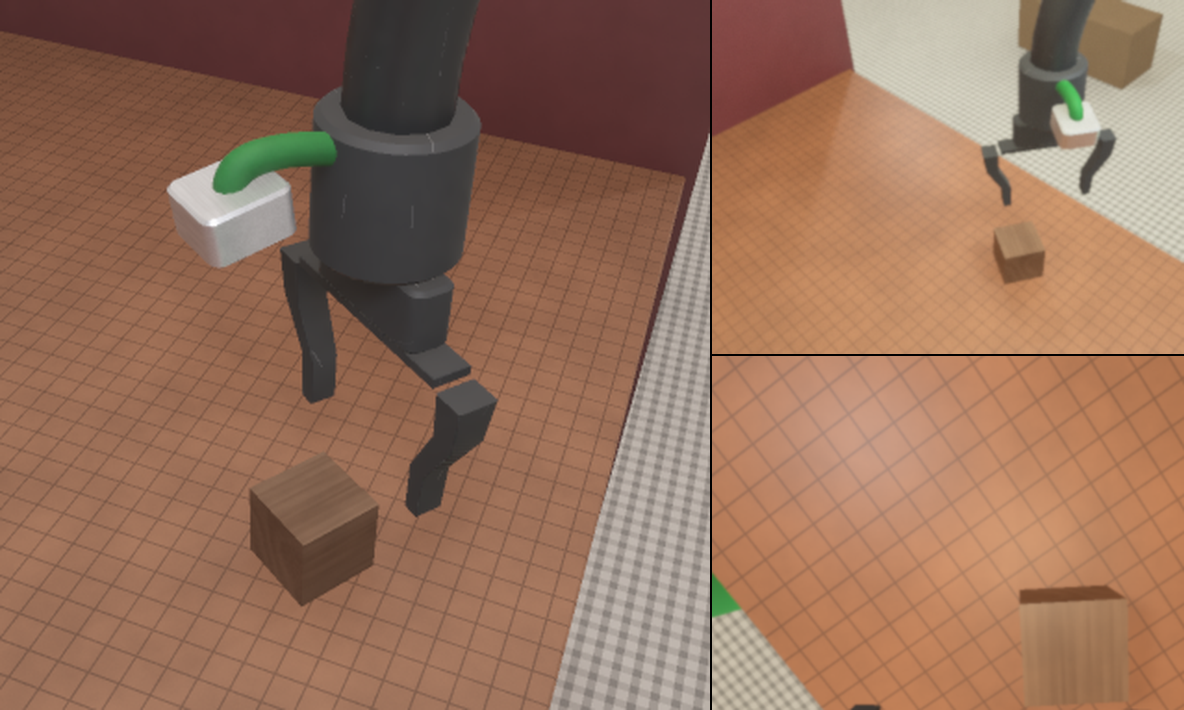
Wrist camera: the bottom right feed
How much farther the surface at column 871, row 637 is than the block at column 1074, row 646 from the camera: 72 mm.
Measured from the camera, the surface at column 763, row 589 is 286 mm away.
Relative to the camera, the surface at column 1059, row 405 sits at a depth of 256 mm.
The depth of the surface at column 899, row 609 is 273 mm.
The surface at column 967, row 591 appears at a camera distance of 266 mm.
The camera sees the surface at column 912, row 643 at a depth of 272 mm.
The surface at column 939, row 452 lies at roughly 268 mm from the camera.
